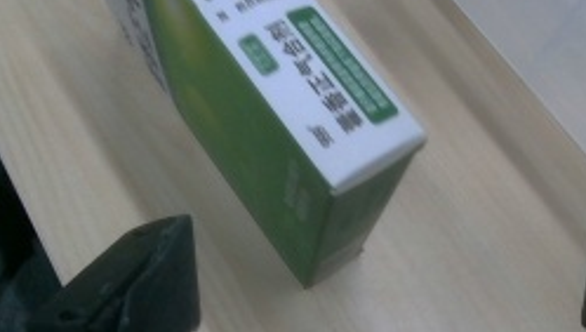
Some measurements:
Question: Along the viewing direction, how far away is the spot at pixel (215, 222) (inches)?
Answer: 7.8

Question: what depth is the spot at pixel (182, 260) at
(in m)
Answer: 0.094

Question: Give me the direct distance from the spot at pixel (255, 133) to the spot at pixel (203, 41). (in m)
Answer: 0.026

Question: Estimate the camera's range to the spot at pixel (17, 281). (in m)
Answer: 0.287

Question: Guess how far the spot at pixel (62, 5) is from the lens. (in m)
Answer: 0.240

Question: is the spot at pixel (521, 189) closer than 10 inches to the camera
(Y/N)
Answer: Y.

